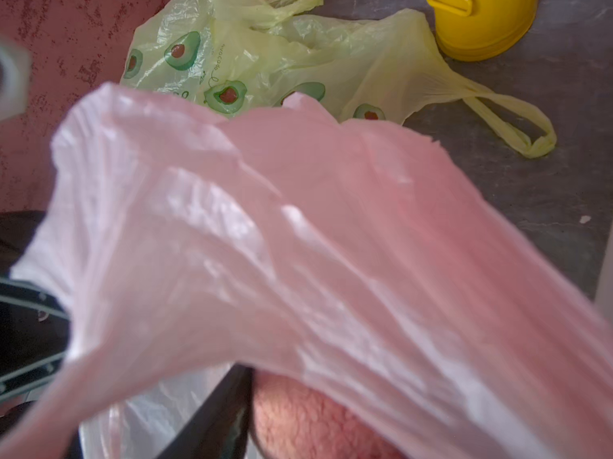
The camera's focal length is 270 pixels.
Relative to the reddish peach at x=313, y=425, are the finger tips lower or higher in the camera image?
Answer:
The finger tips are higher in the camera image.
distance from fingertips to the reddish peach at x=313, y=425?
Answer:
Around 0.022 metres to the reddish peach at x=313, y=425.
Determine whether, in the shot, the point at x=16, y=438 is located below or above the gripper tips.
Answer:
The point at x=16, y=438 appears below the gripper tips in the shot.
